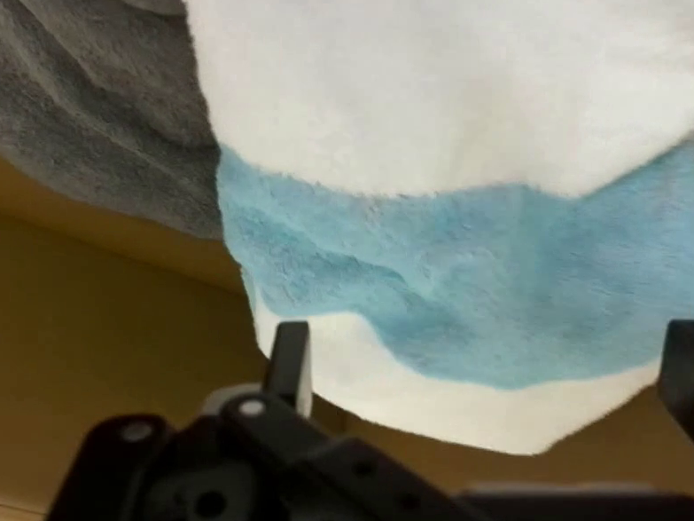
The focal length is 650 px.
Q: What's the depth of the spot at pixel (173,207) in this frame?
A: roughly 0.394 m
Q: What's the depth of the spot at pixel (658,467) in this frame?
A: roughly 0.310 m
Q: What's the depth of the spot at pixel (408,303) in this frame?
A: roughly 0.242 m
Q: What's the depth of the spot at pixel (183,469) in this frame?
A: roughly 0.110 m
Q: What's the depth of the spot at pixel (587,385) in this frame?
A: roughly 0.252 m
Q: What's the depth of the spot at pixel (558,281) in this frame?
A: roughly 0.224 m
